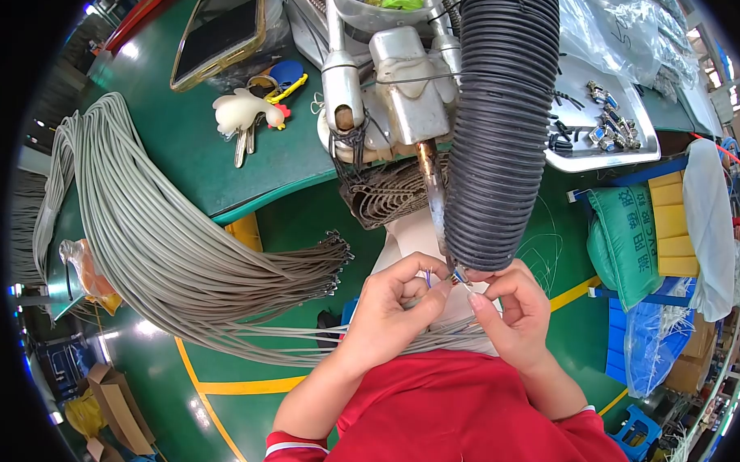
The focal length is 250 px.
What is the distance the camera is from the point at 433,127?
0.413 ft

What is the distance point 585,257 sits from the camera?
0.832 meters

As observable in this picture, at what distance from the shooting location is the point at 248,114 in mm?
161

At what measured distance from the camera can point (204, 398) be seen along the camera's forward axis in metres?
0.847

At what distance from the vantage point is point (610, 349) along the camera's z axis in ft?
2.463

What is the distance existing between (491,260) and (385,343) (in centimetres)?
10.3

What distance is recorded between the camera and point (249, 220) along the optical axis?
0.865m

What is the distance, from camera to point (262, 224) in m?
1.033

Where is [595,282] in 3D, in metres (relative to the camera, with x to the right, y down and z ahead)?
(1.041, 0.227, 0.787)

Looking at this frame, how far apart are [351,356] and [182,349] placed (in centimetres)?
128.4

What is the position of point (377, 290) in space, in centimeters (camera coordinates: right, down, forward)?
(0.5, 4.7, 19.3)

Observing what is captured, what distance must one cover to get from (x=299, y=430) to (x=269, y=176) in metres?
0.272

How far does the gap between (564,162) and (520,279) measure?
0.342 feet

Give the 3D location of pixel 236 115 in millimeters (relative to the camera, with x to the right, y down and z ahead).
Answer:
(-103, -88, 156)

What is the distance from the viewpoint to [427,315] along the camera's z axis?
0.574 feet

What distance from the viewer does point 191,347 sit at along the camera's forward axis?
0.905 m
